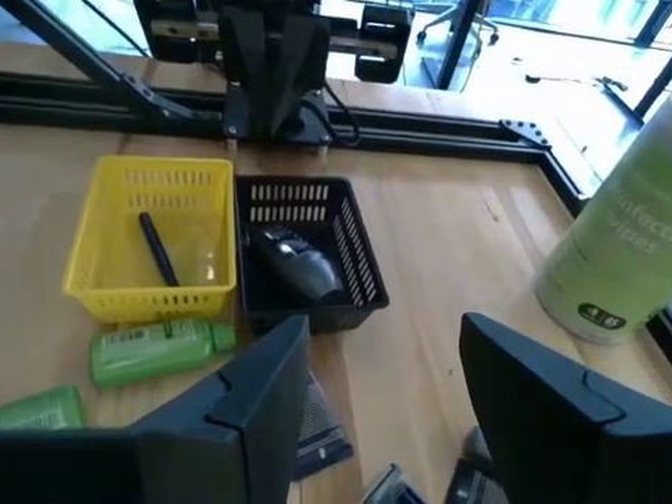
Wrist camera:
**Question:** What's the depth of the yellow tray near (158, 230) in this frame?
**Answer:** 16.7 in

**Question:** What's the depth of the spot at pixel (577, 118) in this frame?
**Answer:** 105.6 in

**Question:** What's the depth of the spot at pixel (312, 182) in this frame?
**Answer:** 17.3 in

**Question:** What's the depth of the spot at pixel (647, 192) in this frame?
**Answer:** 12.9 in

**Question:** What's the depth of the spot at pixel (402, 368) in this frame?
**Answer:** 14.6 in

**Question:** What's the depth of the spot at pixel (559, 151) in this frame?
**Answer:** 24.6 in

